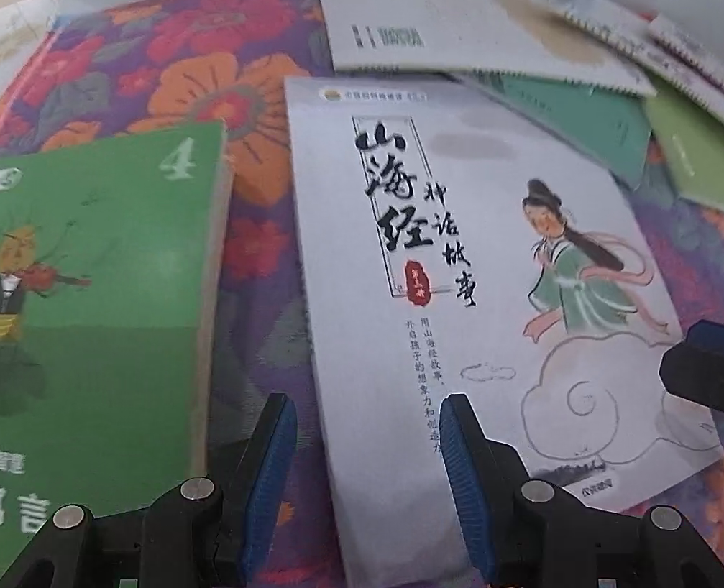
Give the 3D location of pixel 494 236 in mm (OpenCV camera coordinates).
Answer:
(55, -24, 177)

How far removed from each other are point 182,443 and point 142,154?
0.11 metres

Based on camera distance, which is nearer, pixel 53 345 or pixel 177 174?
pixel 53 345

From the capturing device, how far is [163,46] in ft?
0.73

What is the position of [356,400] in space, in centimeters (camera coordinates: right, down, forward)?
(-0.2, 3.4, 13.9)

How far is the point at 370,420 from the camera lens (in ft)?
0.45

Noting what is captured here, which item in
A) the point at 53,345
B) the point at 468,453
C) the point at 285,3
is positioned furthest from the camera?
the point at 285,3

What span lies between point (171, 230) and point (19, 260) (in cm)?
6.6

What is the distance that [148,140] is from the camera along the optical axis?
15.4 cm

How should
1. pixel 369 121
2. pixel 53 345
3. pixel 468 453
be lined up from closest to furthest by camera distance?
1. pixel 468 453
2. pixel 53 345
3. pixel 369 121

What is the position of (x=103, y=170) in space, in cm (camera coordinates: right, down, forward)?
(-10.1, -4.9, 14.7)

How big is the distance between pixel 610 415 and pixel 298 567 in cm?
12.4

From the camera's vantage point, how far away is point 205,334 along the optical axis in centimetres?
13.3

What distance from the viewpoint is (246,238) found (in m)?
0.17

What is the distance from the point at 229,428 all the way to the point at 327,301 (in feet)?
0.18

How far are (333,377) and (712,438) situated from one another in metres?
0.17

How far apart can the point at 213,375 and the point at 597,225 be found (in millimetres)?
180

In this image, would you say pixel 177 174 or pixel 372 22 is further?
pixel 372 22

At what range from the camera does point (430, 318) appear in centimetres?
15.6

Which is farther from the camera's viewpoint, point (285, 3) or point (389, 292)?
point (285, 3)

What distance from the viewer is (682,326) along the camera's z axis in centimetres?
17.0

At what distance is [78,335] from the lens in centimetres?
12.0

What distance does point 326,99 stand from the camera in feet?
0.67
